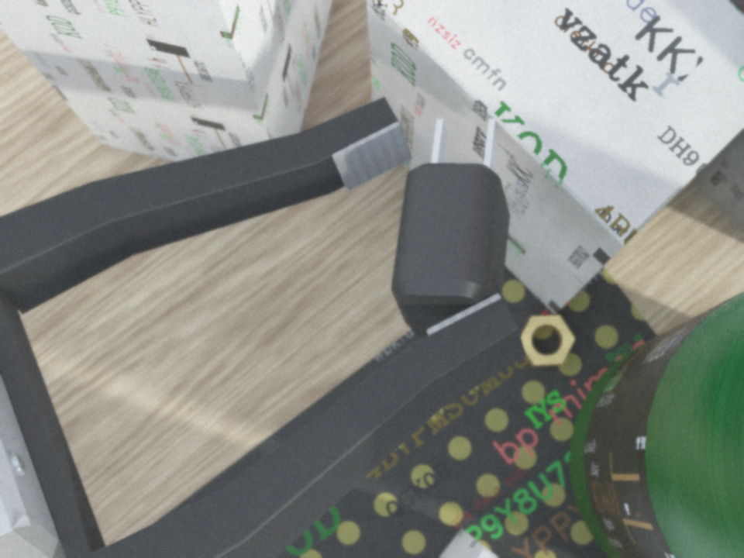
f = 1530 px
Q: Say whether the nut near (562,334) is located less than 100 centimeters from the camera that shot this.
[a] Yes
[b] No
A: [a] Yes
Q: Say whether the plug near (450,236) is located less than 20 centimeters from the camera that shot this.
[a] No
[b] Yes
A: [a] No
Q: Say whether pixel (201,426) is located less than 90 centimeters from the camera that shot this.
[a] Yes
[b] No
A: [a] Yes
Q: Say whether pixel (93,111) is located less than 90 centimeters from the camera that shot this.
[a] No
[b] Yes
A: [b] Yes
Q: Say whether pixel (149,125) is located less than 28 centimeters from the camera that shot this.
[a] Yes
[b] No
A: [b] No
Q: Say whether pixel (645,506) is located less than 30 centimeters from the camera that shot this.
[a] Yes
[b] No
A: [b] No
